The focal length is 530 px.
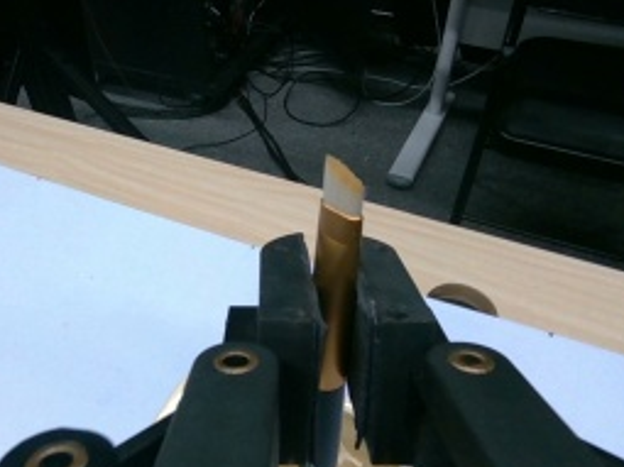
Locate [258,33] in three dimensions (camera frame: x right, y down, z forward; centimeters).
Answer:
(-19.0, -69.9, 185.9)

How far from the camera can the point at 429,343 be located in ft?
0.250

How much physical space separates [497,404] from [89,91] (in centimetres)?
154.1

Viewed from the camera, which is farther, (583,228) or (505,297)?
(583,228)

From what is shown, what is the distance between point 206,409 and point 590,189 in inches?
65.18

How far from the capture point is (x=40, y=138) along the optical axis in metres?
0.504

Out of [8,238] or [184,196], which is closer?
[8,238]

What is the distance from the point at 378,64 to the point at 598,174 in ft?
3.908

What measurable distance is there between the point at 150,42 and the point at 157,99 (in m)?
0.192

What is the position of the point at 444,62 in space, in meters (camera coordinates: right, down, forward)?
(0.374, -0.488, 1.554)

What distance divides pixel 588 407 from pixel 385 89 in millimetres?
1662

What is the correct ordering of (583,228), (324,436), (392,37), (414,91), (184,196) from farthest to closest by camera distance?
(392,37), (414,91), (583,228), (184,196), (324,436)

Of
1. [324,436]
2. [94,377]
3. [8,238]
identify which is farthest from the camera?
[8,238]

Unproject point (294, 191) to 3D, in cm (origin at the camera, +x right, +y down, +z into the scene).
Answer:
(-1.5, -3.5, 45.7)

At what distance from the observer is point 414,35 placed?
1882 millimetres

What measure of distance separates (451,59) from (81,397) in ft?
4.840

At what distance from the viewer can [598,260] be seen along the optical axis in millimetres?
1317

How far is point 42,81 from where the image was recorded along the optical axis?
139.4cm

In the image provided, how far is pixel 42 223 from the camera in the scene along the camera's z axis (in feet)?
1.276

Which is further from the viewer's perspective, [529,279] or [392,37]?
[392,37]

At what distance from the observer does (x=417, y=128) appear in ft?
5.281

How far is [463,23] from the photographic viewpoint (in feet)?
4.871

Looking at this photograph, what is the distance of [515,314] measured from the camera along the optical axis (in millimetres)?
372
